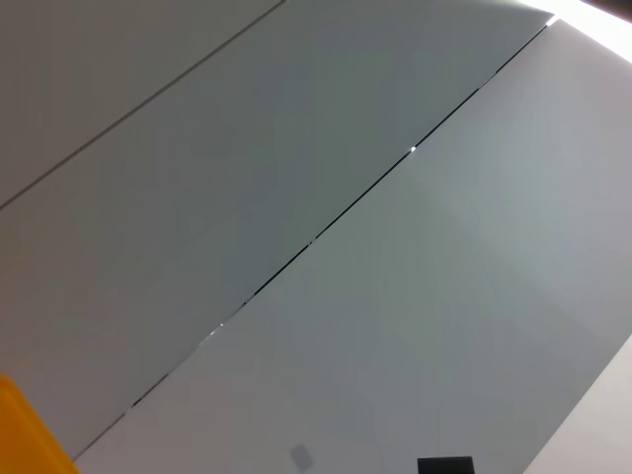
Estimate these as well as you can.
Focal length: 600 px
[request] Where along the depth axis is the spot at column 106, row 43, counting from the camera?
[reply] 42.4 cm
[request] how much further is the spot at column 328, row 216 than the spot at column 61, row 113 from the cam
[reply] 44.0 cm
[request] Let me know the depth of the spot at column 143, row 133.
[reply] 50.2 cm
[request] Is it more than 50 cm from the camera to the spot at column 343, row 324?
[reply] Yes
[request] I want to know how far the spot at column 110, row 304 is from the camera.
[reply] 60.8 cm
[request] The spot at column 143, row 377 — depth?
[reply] 75.0 cm
